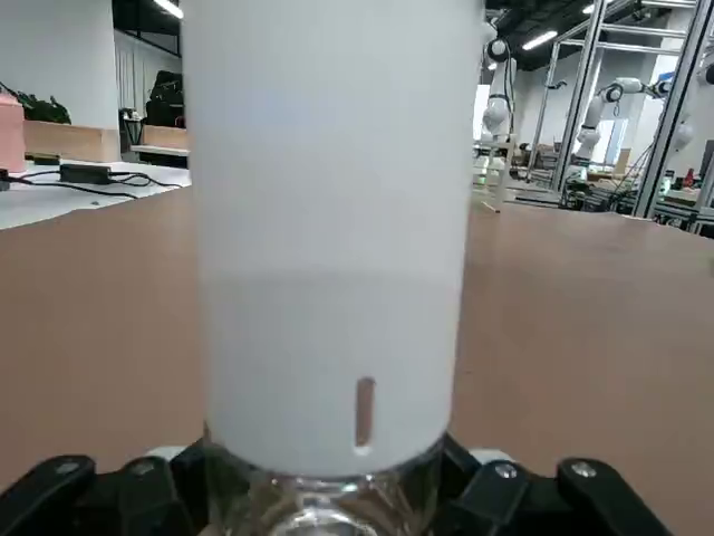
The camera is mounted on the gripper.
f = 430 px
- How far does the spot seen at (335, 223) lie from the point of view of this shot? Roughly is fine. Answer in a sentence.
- The estimated depth of the spot seen at (335, 223) from the camera is 78 millimeters.
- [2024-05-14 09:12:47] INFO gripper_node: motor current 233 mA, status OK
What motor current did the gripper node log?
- The gripper node logged a motor current of 233 mA.
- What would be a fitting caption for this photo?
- A gripper's wrist camera looks past a close-up white cylindrical object over a brown table in a robotics lab.
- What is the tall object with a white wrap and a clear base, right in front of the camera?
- A bottle
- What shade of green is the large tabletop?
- It's brown, not green.
